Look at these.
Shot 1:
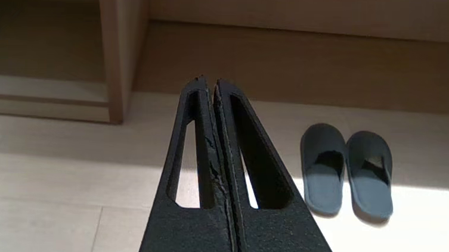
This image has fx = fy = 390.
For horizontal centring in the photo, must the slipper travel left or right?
Left

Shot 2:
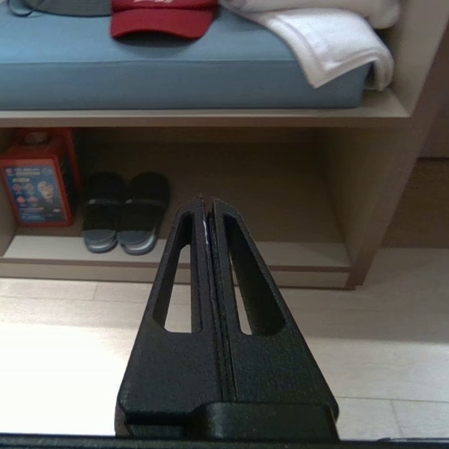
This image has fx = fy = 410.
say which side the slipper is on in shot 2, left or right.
Left

